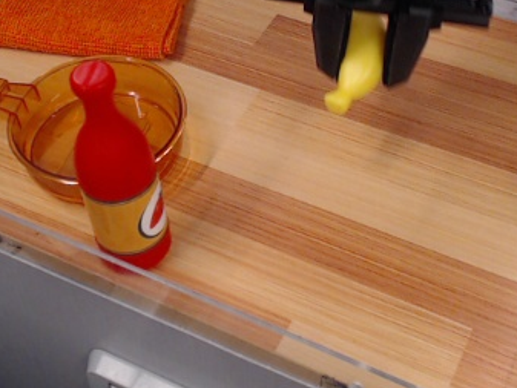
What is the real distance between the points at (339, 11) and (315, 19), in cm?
1.3
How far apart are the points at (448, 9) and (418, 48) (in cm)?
2.2
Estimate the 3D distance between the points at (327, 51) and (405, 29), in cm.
3.9
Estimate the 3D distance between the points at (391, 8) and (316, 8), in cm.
3.4
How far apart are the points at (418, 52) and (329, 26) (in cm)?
4.2
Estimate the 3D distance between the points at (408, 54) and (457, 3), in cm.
3.1
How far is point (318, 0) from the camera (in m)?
0.408
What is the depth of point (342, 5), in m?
0.407
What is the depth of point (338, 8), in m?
0.408
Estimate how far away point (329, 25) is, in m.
0.416
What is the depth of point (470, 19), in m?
0.411
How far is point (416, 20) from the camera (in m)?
0.405
